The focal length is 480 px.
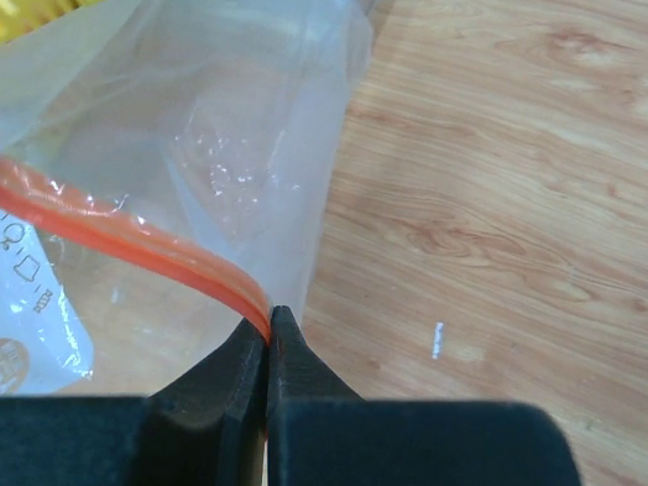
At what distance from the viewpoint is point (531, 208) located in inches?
14.22

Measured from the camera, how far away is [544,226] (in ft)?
1.169

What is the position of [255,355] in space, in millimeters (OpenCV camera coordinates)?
(-15, 24, 100)

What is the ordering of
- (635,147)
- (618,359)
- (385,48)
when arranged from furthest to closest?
(385,48) → (635,147) → (618,359)

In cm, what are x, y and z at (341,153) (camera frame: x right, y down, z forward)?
(1.4, -7.1, 39.0)

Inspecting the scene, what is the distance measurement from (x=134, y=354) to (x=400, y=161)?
257mm

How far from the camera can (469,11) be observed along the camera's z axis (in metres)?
0.411

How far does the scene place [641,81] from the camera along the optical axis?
0.378m

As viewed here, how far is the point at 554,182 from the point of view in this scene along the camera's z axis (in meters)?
0.365

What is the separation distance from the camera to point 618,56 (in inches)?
15.15

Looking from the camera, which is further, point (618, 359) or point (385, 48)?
point (385, 48)

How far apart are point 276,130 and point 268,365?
11.94 inches

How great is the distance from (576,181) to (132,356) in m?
0.360

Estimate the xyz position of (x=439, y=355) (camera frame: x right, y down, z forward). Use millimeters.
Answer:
(80, 79, 341)

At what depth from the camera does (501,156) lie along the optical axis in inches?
14.74

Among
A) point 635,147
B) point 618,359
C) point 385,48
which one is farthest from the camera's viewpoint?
point 385,48

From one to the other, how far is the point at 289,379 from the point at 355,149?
32.0 cm

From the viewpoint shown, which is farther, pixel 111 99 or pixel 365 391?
pixel 111 99

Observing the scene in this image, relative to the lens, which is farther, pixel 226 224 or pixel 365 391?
pixel 226 224

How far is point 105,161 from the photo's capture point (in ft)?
1.197

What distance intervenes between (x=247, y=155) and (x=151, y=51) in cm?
13.0

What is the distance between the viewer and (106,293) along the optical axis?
381 mm

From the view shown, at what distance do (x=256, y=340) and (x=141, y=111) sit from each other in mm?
330
